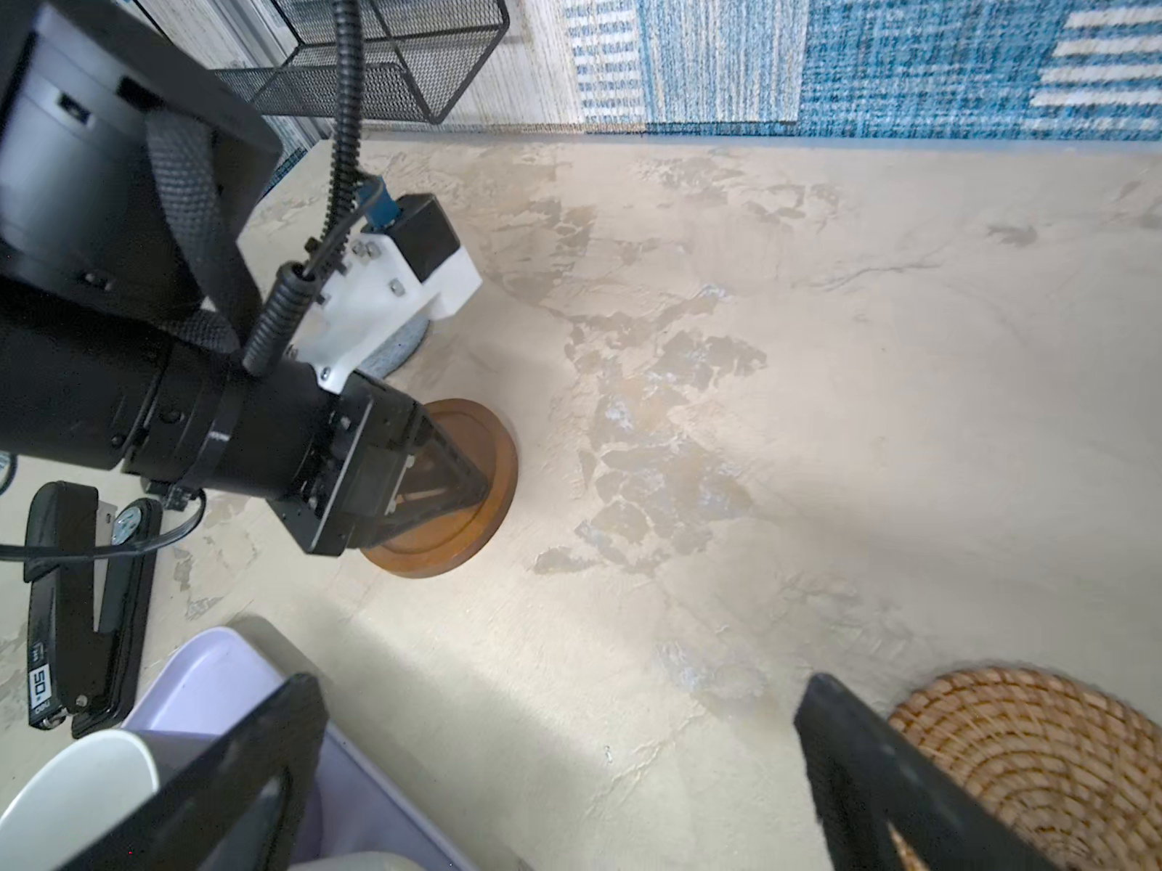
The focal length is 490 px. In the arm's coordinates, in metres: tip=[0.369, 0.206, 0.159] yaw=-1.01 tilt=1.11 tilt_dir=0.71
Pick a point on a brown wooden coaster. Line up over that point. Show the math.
Brown wooden coaster: pixel (441, 542)
Going straight down, the gripper lands at: (656, 758)
Gap right in the image: about -0.105 m
Gap up in the image: about 0.098 m
Image right, in the arm's axes = (cos(yaw), sin(yaw)) = (cos(-1.01), sin(-1.01)) = (0.532, -0.847)
Image up, in the arm's axes = (-sin(yaw), cos(yaw)) = (0.847, 0.532)
Move = gap right * image right + gap up * image up = -0.105 * (0.532, -0.847) + 0.098 * (0.847, 0.532) = (0.027, 0.141) m
Target = tip + move = (0.369, 0.206) + (0.027, 0.141) = (0.396, 0.347) m
Distance to move = sqrt(0.027^2 + 0.141^2) = 0.144 m
Lined up already (within 0.02 m)? 0.144 >= 0.02, so no
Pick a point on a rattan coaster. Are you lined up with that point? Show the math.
Rattan coaster: pixel (1094, 784)
Going straight down, the gripper lands at: (656, 758)
Gap right in the image: about 0.145 m
Gap up in the image: about -0.012 m
Image right, in the arm's axes = (cos(yaw), sin(yaw)) = (cos(-1.01), sin(-1.01)) = (0.532, -0.847)
Image up, in the arm's axes = (-sin(yaw), cos(yaw)) = (0.847, 0.532)
Move = gap right * image right + gap up * image up = 0.145 * (0.532, -0.847) + (-0.012) * (0.847, 0.532) = (0.067, -0.129) m
Target = tip + move = (0.369, 0.206) + (0.067, -0.129) = (0.436, 0.077) m
Distance to move = sqrt(0.067^2 + (-0.129)^2) = 0.145 m
Lined up (within 0.02 m)? 0.145 >= 0.02, so no
